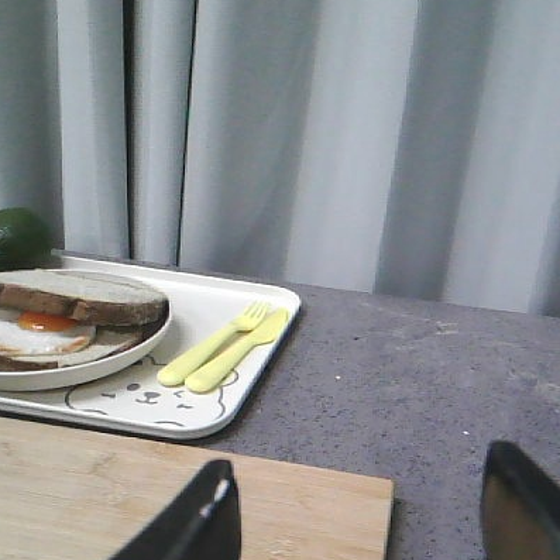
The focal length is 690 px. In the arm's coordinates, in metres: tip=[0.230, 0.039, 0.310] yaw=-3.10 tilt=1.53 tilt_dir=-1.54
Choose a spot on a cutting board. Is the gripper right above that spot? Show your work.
Cutting board: at (20, 505)
Where the gripper would land: below the image
Offset right in the image ≈ -0.176 m
Offset up in the image ≈ 0.215 m
Image right, in the arm's axes = (cos(yaw), sin(yaw)) = (cos(-3.10), sin(-3.10)) = (-0.999, -0.042)
Image up, in the arm's axes = (-sin(yaw), cos(yaw)) = (0.042, -0.999)
Move = offset right * image right + offset up * image up = -0.176 * (-0.999, -0.042) + 0.215 * (0.042, -0.999) = (0.185, -0.207) m
Goal = tip + move = (0.230, 0.039) + (0.185, -0.207) = (0.415, -0.168) m
Length of the move = sqrt(0.185^2 + (-0.207)^2) = 0.278 m
Lined up (within 0.02 m)? 0.278 >= 0.02, so no
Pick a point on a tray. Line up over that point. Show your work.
Tray: at (126, 399)
Where the gripper would land: below the image
Offset right in the image ≈ -0.161 m
Offset up in the image ≈ 0.349 m
Image right, in the arm's axes = (cos(yaw), sin(yaw)) = (cos(-3.10), sin(-3.10)) = (-0.999, -0.042)
Image up, in the arm's axes = (-sin(yaw), cos(yaw)) = (0.042, -0.999)
Move = offset right * image right + offset up * image up = -0.161 * (-0.999, -0.042) + 0.349 * (0.042, -0.999) = (0.175, -0.342) m
Goal = tip + move = (0.230, 0.039) + (0.175, -0.342) = (0.405, -0.303) m
Length of the move = sqrt(0.175^2 + (-0.342)^2) = 0.384 m
Lined up to begin with (within 0.02 m)? 0.384 >= 0.02, so no
